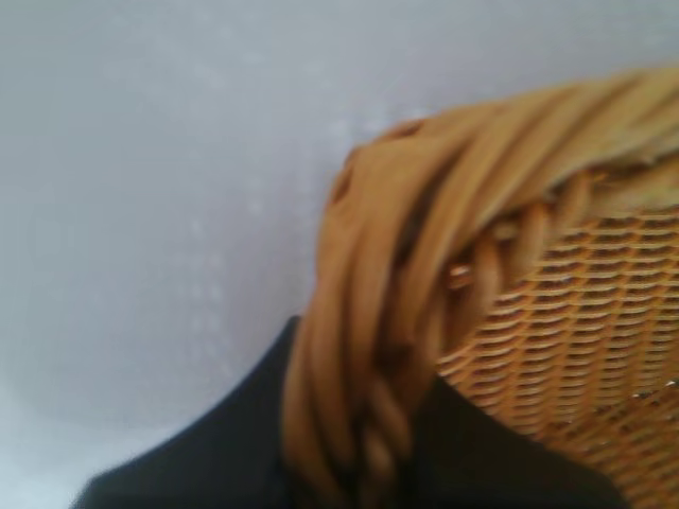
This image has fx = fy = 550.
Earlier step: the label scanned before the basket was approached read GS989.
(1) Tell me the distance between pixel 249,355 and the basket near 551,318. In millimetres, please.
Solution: ~102mm
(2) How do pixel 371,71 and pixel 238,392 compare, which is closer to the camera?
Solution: Pixel 238,392, by the look of it.
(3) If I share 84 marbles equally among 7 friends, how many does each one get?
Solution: Each friend gets 12 marbles.
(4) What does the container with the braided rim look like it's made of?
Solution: Woven wicker
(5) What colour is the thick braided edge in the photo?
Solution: Orange-brown
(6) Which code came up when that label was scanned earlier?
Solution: The label scanned earlier read GS989.
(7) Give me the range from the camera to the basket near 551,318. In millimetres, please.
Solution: Estimated at 178mm.
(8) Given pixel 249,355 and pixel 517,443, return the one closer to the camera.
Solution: Pixel 517,443 is closer to the camera.
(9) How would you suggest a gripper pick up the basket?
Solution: Grip it gently but firmly by its thick braided rim, so the thinner weave isn't crushed.
